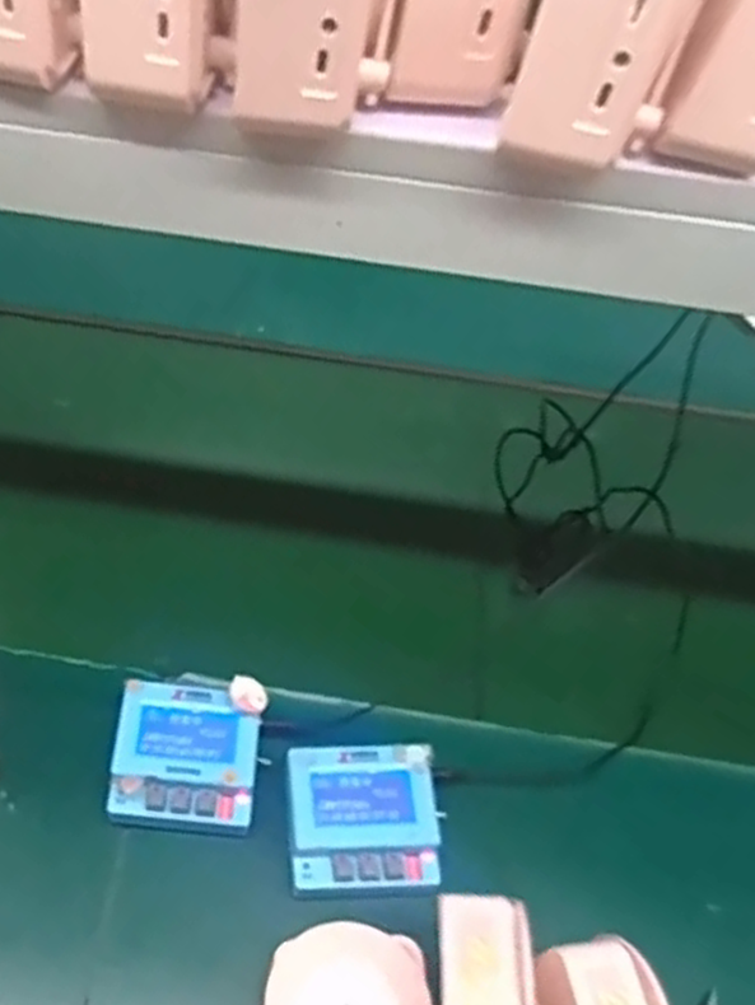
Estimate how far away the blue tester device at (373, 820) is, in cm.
65.9
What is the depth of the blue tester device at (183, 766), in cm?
68.5
